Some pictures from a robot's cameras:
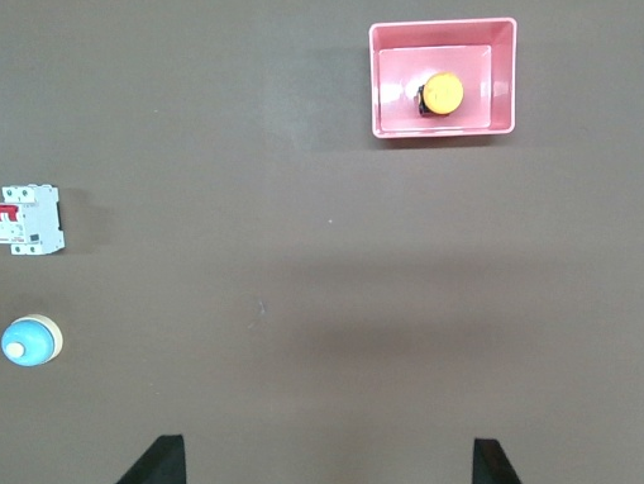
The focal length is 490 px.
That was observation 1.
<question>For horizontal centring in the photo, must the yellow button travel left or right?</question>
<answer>Left</answer>
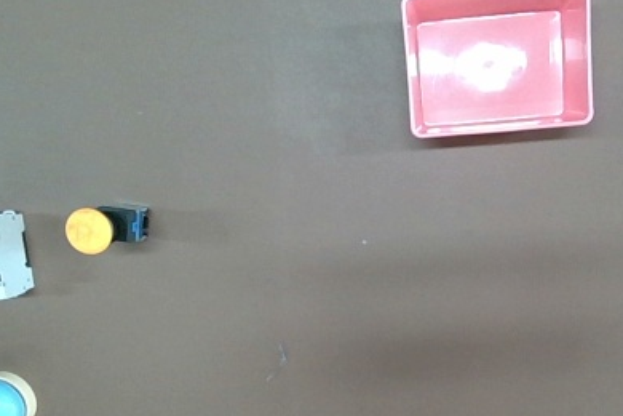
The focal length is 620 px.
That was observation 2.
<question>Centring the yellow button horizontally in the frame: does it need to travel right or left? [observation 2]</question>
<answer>Right</answer>
